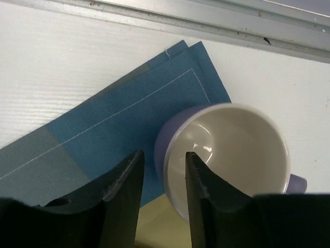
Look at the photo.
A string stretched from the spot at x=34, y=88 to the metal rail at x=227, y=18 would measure 19.7 cm.
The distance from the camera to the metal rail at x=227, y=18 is 25.2 cm.
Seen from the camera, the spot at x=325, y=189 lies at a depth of 27.9 cm.
